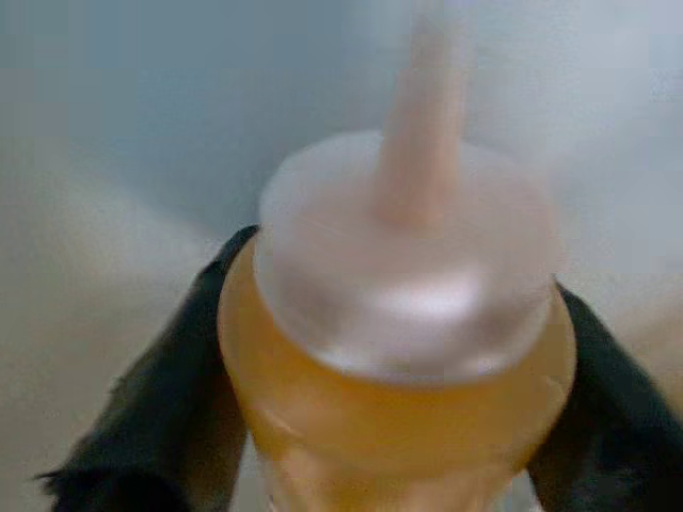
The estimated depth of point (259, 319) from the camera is 6.2 centimeters.
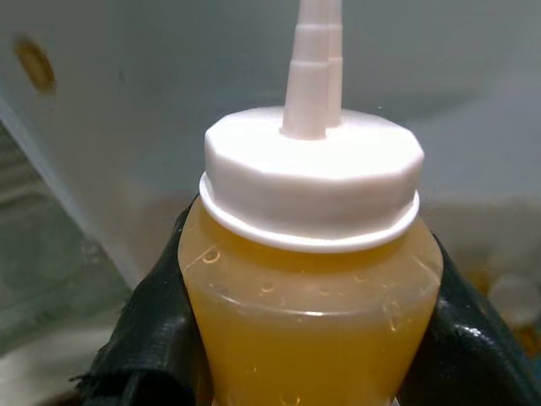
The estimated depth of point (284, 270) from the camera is 5.2 centimeters.
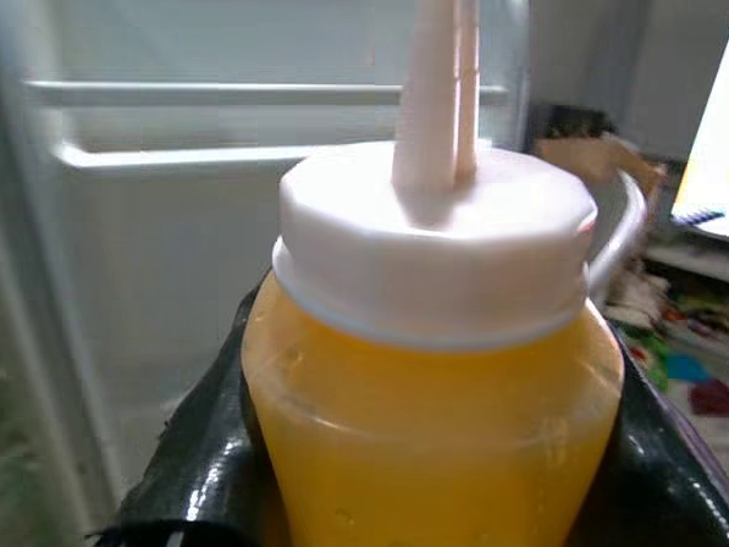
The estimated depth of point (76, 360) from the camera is 43.8 centimeters.
